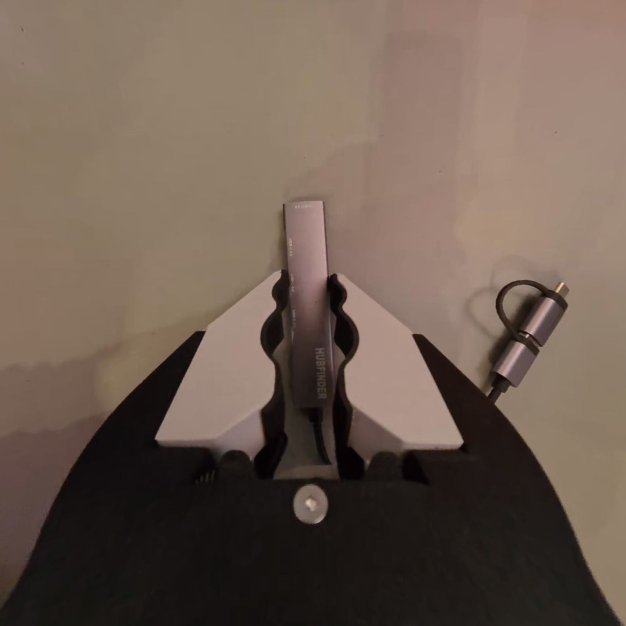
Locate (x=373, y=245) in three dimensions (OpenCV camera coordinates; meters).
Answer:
(0.033, -0.037, 0.156)

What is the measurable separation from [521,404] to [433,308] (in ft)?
0.22

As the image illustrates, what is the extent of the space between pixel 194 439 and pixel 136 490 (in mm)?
13

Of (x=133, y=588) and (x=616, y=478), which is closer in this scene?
(x=133, y=588)

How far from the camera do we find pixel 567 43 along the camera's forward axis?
158mm

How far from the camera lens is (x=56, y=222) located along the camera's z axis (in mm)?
157

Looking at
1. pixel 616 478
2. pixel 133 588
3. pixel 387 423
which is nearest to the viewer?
pixel 133 588

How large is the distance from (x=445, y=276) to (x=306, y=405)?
0.323ft

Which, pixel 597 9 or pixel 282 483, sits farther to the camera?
pixel 597 9

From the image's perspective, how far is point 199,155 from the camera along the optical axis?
0.16 m

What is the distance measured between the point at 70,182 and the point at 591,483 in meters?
0.32

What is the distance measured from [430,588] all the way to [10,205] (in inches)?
9.36

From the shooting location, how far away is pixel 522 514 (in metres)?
0.05

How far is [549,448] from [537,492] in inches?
5.01

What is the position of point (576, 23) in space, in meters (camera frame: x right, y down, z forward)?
(0.147, -0.162, 0.158)

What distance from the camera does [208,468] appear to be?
0.205ft

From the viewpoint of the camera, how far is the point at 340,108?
0.16m

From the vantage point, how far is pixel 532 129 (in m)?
0.16

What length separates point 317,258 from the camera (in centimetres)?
14.9

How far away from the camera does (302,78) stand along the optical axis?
158 millimetres

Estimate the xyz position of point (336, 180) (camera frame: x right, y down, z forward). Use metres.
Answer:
(0.013, -0.073, 0.157)

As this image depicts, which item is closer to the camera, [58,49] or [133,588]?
[133,588]

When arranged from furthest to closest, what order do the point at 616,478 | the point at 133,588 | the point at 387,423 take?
the point at 616,478 → the point at 387,423 → the point at 133,588
